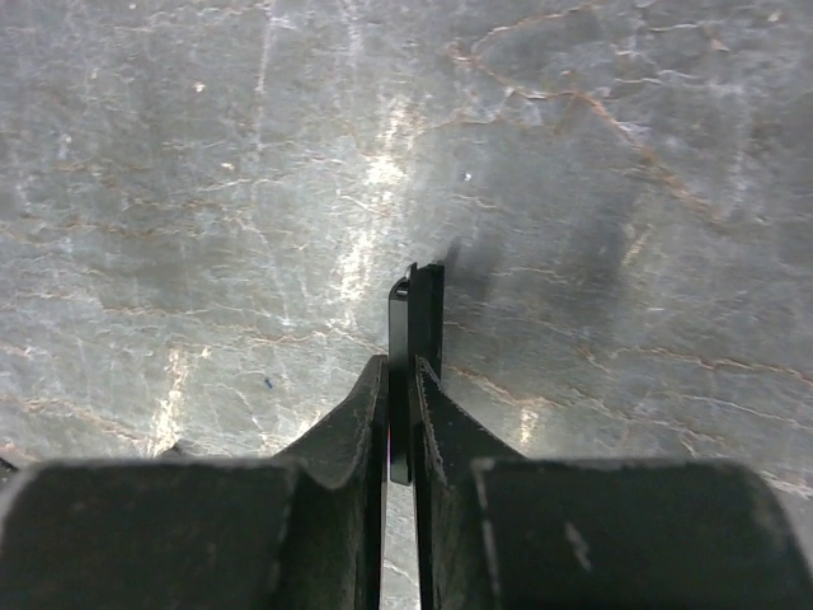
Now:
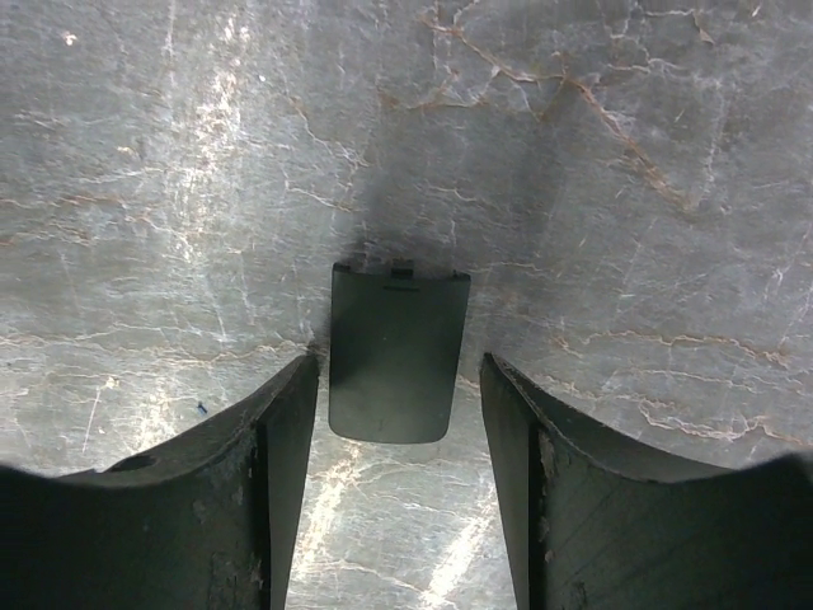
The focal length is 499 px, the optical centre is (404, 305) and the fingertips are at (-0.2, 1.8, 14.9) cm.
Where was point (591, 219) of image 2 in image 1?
[609, 227]
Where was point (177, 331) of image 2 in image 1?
[253, 312]
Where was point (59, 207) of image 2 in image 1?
[183, 209]
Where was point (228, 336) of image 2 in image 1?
[290, 320]
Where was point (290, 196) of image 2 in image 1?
[340, 202]
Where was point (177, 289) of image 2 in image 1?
[255, 277]
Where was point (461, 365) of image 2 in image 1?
[486, 367]
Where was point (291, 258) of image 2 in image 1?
[339, 255]
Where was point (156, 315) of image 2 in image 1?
[240, 298]
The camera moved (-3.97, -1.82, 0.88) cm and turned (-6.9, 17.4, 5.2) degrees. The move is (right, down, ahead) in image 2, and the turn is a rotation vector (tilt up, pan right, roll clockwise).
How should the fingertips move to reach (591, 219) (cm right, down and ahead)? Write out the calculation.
In image 1: (609, 227)
Lens distortion: small
Corrected for the turn = (609, 227) rotated by (6.9, -17.4, -5.2) degrees = (440, 161)
Parallax in x = 440 - 591 = -151 px
Pixels from centre = 440 - 404 = 36 px
Depth = (focal length * move right - pixels from centre * move ahead) / parallax = (499 * (-3.97) - 36 * 0.88) / (-151) = (-1981.03 - 31.68) / (-151) = -2012.71 / (-151) = 13.3 cm
Right of the camera = (x - centre x) * depth / focal length = (591 - 404) * 13.3 / 499 = 5.0 cm
Down from the camera = (y - centre y) * depth / focal length = (219 - 305) * 13.3 / 499 = -2.3 cm
Offset = (right, down, depth) - fingertips = (5.0, -2.3, 13.3) - (-0.2, 1.8, 14.9) = (5.2, -4.1, -1.6) cm
Between the fingers? no
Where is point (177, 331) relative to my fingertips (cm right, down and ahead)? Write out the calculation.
In image 1: (253, 312)
Lens distortion: small
Corrected for the turn = (253, 312) rotated by (6.9, -17.4, -5.2) degrees = (62, 271)
Parallax in x = 62 - 177 = -115 px
Pixels from centre = 62 - 404 = -342 px
Depth = (focal length * move right - pixels from centre * move ahead) / parallax = (499 * (-3.97) - (-342) * 0.88) / (-115) = (-1981.03 - (-300.96)) / (-115) = -1680.07 / (-115) = 14.6 cm
Right of the camera = (x - centre x) * depth / focal length = (177 - 404) * 14.6 / 499 = -6.6 cm
Down from the camera = (y - centre y) * depth / focal length = (331 - 305) * 14.6 / 499 = 0.8 cm
Offset = (right, down, depth) - fingertips = (-6.6, 0.8, 14.6) - (-0.2, 1.8, 14.9) = (-6.4, -1.0, -0.3) cm
Between the fingers? no
